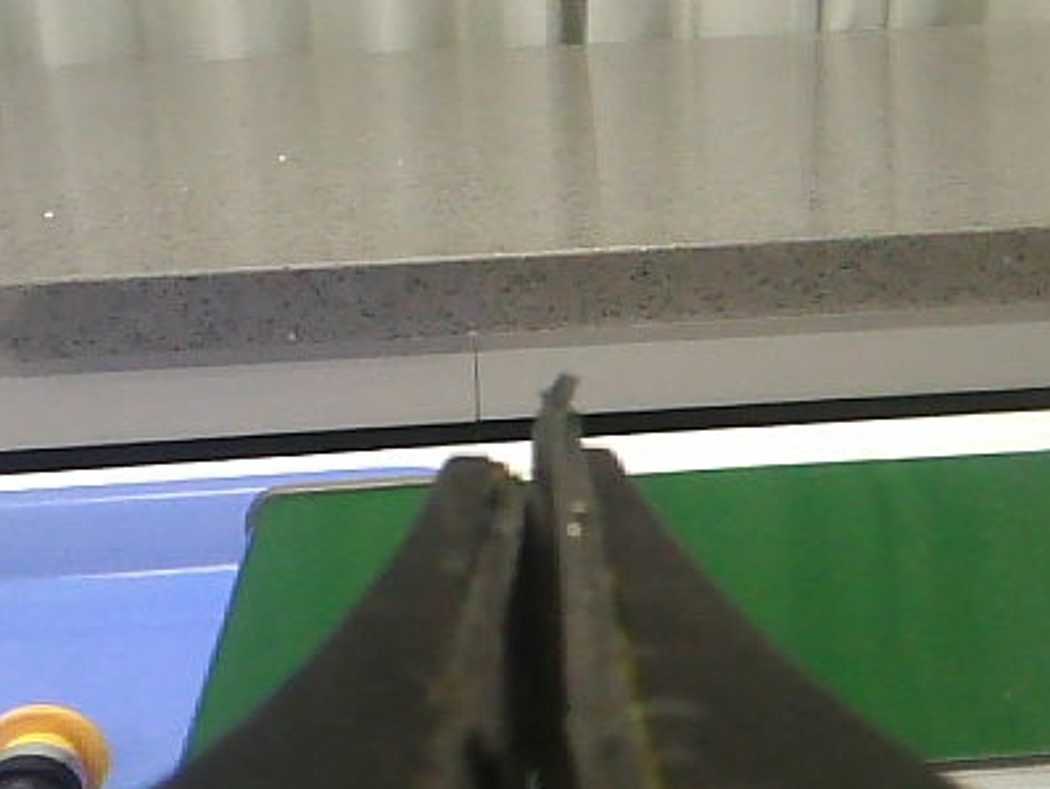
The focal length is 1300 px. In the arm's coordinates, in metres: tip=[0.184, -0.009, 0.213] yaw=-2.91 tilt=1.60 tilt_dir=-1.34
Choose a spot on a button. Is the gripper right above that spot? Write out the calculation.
Button: pixel (72, 734)
Going straight down, the gripper lands: below the image
Error right in the image ≈ -0.135 m
Error up in the image ≈ 0.224 m
Image right, in the arm's axes = (cos(yaw), sin(yaw)) = (cos(-2.91), sin(-2.91)) = (-0.973, -0.230)
Image up, in the arm's axes = (-sin(yaw), cos(yaw)) = (0.230, -0.973)
Move = error right · image right + error up · image up = -0.135 · (-0.973, -0.230) + 0.224 · (0.230, -0.973) = (0.183, -0.187) m
New position = tip + move = (0.184, -0.009) + (0.183, -0.187) = (0.367, -0.196) m
Distance to move = √(0.183² + (-0.187)²) = 0.262 m
Lined up (within 0.02 m)? 0.262 ≥ 0.02, so no
